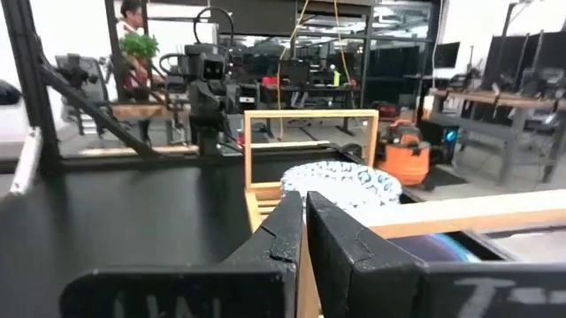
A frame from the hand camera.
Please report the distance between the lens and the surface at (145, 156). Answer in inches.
I'd estimate 29.5 in.
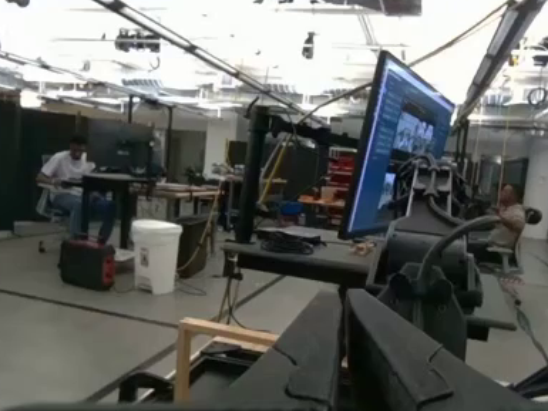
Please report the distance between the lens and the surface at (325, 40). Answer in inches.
I'd estimate 197.7 in.
